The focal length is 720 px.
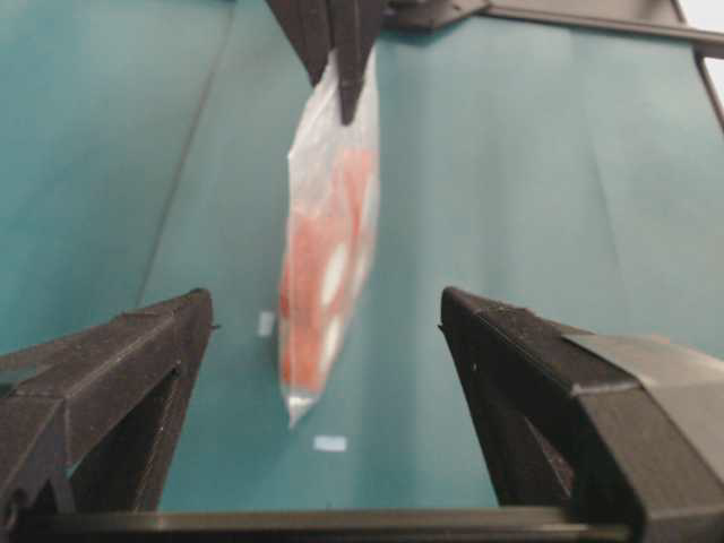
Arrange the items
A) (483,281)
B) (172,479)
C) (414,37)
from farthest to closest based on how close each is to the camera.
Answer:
(414,37)
(483,281)
(172,479)

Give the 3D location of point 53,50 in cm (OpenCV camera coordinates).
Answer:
(-26.2, -19.2, 63.8)

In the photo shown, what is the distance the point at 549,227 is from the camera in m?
0.546

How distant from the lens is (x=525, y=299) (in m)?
0.500

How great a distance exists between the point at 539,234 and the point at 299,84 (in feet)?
0.816

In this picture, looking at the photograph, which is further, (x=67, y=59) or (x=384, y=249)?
(x=67, y=59)

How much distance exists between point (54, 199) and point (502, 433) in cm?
46.5

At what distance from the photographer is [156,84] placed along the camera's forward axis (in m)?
0.619

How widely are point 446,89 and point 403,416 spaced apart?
0.332m

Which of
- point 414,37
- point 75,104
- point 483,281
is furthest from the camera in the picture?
point 414,37

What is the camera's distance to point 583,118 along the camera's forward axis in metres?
0.637

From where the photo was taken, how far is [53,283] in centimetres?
47.5

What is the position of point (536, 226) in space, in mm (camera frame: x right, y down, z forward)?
(143, -30, 546)

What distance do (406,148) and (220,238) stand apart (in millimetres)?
177

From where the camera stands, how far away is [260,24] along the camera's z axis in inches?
27.09

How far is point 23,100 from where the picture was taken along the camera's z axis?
1.941ft

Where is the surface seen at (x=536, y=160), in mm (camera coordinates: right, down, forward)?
(156, -88, 596)

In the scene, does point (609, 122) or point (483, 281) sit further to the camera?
point (609, 122)

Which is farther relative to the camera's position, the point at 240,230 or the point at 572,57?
the point at 572,57

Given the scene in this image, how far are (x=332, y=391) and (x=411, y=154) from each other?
23.1cm

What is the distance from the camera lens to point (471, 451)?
42.3 centimetres

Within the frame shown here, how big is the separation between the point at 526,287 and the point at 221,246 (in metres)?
0.217

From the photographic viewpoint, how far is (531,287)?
506mm
